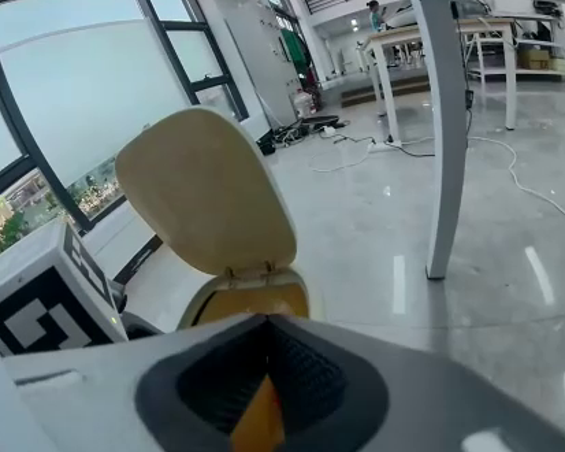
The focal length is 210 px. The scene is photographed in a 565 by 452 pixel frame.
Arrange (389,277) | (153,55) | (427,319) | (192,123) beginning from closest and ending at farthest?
1. (192,123)
2. (427,319)
3. (389,277)
4. (153,55)

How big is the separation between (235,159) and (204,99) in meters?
2.733

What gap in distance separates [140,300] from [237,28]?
10.350ft

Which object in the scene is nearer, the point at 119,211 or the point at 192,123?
the point at 192,123

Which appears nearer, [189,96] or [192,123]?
[192,123]

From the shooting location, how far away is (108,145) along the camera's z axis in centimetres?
131.4

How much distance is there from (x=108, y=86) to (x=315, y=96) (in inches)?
120.66

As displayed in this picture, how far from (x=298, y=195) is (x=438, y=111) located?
3.150 feet

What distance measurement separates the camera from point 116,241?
1134 millimetres

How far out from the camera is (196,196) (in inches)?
8.02

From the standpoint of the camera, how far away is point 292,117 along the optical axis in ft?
8.596

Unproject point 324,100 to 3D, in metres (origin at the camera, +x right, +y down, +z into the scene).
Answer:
(0.817, -2.331, 3.460)

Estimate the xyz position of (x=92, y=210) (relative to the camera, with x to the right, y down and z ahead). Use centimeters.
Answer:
(-145.4, -10.3, 122.8)

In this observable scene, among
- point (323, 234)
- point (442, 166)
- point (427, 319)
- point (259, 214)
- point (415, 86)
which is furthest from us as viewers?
point (415, 86)

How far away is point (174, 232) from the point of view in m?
0.249

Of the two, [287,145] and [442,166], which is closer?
[442,166]

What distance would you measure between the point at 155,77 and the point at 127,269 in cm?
189.1

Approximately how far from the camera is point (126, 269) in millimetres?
1176

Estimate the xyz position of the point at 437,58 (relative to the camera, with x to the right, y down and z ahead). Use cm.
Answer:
(24.8, -25.8, 22.6)

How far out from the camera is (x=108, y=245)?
108.4 cm

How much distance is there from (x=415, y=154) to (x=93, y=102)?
2425 mm

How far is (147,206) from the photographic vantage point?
0.705ft

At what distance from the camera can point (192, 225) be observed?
237mm
